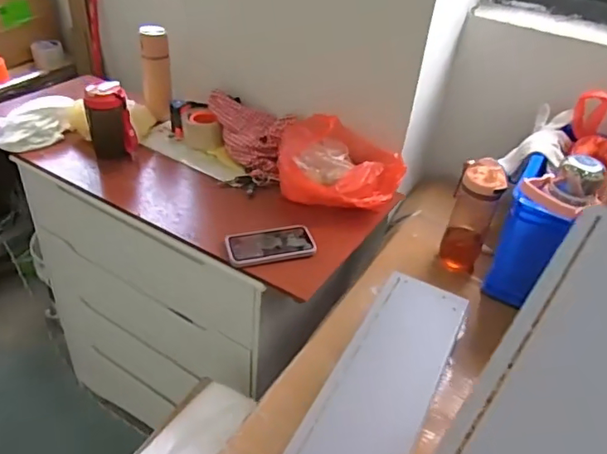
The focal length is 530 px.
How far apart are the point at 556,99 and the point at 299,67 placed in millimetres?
557

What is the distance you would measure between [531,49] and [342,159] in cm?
45.6

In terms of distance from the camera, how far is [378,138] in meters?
1.14

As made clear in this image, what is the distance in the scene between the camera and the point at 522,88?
1140 mm

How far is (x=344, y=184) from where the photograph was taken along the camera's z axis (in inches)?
40.93

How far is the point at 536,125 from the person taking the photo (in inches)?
43.38

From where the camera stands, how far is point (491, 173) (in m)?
0.93

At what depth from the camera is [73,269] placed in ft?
4.45

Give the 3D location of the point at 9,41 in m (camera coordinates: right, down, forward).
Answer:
(-0.927, -0.584, 1.659)

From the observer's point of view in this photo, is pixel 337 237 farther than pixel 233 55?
No

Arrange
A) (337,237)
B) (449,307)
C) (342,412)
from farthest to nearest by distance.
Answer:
(337,237), (449,307), (342,412)

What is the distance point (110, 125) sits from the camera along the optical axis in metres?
1.14

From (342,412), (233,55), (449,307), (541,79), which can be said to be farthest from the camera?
(233,55)

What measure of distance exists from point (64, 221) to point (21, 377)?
698 millimetres

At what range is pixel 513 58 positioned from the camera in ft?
3.68

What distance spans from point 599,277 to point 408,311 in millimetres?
365

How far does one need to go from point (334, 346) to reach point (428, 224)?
42.3 cm

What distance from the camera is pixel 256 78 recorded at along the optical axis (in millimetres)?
1265

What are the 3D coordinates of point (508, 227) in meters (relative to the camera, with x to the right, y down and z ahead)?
(0.356, 0.001, 0.912)

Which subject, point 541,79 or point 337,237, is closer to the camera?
point 337,237

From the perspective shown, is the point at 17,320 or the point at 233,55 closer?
the point at 233,55

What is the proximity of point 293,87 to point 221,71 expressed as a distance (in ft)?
0.64

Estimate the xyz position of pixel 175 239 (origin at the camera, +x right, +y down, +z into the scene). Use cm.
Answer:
(-24.2, 2.3, 99.6)
